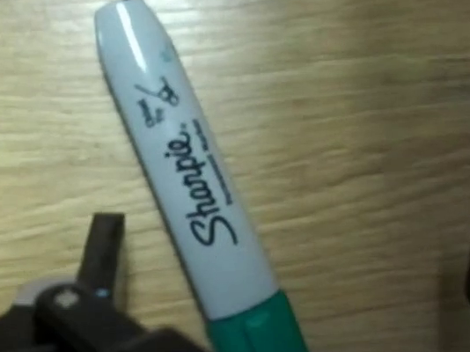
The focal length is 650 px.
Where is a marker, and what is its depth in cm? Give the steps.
Position in the image: (242, 300)
Edge pixels: (160, 210), (231, 181)
Apparent size = sqrt((231 - 160)^2 + (210 - 181)^2) = 77 px
Real size ≈ 2.0 cm
Distance from the camera = focal length * real size / apparent size = 650 * 2.0 / 77 = 16.9 cm
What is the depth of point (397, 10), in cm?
18.8
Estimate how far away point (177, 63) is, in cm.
17.3
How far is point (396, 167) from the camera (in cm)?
19.0
